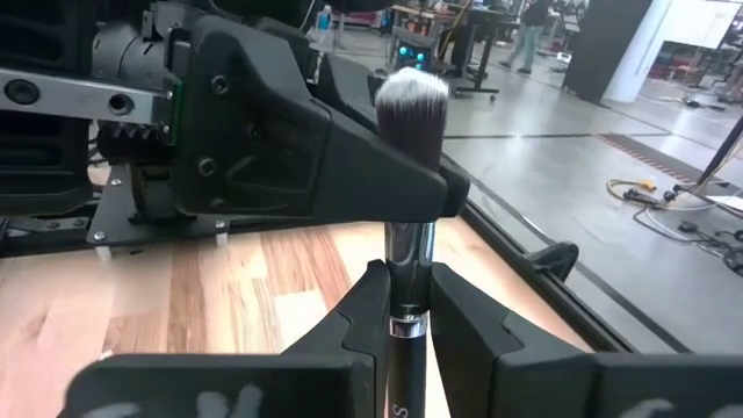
If the photo were flipped upside down, which of the silver ferrule near (409, 237) or the brush near (411, 102) would end up nearer the top edge?

the silver ferrule

In a top-to-bottom list of what's in the photo, would the brush near (411, 102) be placed ahead of the silver ferrule near (409, 237)?

yes

